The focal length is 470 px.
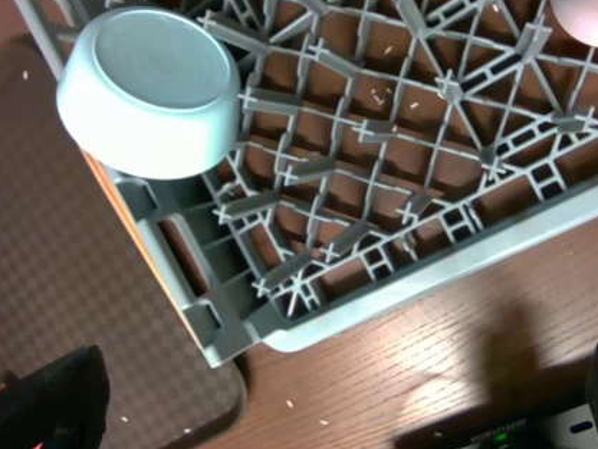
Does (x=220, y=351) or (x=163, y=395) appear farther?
(x=163, y=395)

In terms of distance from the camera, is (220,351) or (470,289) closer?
(220,351)

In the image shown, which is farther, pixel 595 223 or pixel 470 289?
pixel 470 289

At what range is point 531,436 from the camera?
31.3 centimetres

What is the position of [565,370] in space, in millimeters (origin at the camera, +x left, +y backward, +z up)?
(-200, -331, -110)

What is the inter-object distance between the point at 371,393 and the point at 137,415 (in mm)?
242

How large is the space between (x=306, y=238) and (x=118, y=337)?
0.23 meters

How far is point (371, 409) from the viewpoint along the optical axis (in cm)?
39.6

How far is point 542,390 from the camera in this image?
1.116 feet

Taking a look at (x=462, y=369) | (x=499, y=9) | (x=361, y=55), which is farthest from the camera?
(x=462, y=369)

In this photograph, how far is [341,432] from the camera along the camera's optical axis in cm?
41.0

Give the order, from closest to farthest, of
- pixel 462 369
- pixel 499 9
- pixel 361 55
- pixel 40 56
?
pixel 499 9
pixel 361 55
pixel 462 369
pixel 40 56

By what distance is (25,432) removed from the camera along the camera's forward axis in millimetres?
74

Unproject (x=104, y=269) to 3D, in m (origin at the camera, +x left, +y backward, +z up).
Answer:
(0.183, -0.466, -0.043)

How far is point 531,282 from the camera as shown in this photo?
329 mm

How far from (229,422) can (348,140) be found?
0.28 meters

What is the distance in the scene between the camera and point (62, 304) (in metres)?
0.49

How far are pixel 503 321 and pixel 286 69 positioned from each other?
0.26m

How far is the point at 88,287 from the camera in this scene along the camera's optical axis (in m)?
0.48

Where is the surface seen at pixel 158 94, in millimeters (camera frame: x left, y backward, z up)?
(82, -285, 77)

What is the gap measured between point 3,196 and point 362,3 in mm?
400

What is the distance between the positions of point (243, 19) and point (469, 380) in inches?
13.06

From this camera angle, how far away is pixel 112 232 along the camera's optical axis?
1.488 ft
